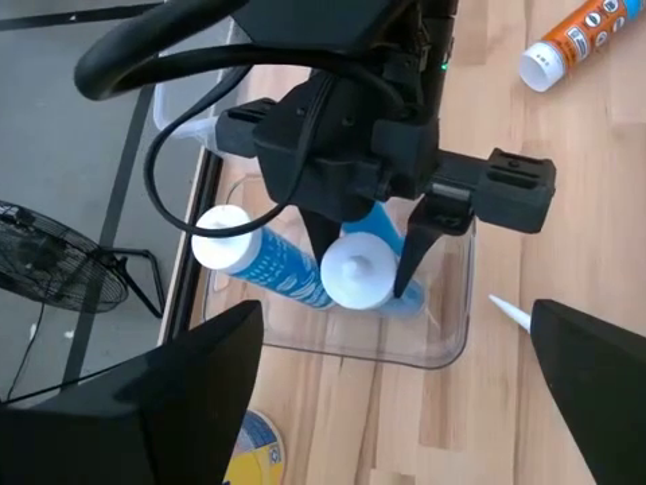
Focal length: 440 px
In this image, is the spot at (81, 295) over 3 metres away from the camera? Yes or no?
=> no
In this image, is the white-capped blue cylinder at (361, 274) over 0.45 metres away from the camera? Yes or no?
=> no
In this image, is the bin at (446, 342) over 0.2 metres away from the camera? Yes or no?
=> yes
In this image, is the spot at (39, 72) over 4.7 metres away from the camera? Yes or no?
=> no
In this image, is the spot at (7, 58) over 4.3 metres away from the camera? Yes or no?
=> no
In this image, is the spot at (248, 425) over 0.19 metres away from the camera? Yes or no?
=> yes
